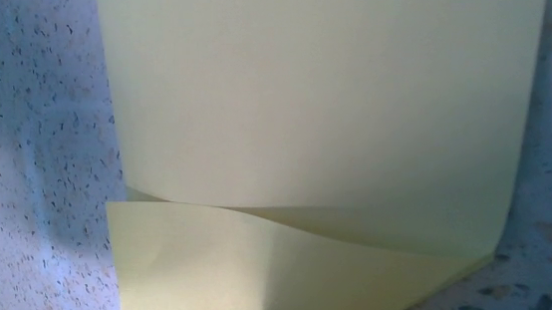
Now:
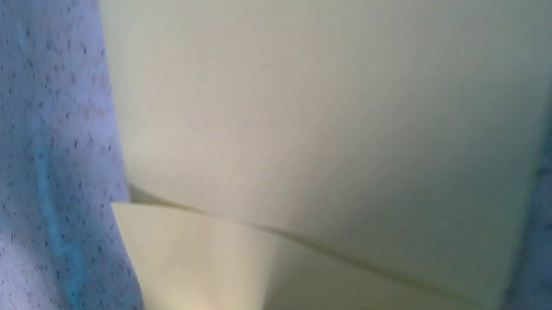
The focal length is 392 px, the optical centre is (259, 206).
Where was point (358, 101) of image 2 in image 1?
[323, 50]
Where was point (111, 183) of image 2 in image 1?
[95, 161]
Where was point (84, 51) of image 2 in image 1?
[70, 31]
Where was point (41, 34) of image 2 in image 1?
[29, 19]
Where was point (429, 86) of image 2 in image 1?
[387, 28]
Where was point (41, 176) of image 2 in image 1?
[28, 163]
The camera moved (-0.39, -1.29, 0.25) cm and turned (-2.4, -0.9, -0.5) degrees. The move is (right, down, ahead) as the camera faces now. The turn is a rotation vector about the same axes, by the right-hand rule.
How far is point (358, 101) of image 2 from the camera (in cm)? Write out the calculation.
Match in image 1: (323, 50)
Lens distortion: small
Without the rotation = (323, 50) rotated by (2.4, 0.9, 0.5) degrees = (332, 31)
Shift in y = 31 - 101 = -70 px
Pixels from centre = 31 - 206 = -175 px
Depth = (focal length · move down - pixels from centre · move ahead) / shift = (392 · (-1.29) - (-175) · 0.25) / (-70) = (-505.68 - (-43.75)) / (-70) = -461.93 / (-70) = 6.6 cm
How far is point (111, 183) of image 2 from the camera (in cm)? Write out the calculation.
Match in image 1: (95, 161)
Lens distortion: small
Without the rotation = (95, 161) rotated by (2.4, 0.9, 0.5) degrees = (102, 143)
Shift in y = 143 - 183 = -40 px
Pixels from centre = 143 - 206 = -63 px
Depth = (focal length · move down - pixels from centre · move ahead) / shift = (392 · (-1.29) - (-63) · 0.25) / (-40) = (-505.68 - (-15.75)) / (-40) = -489.93 / (-40) = 12.2 cm
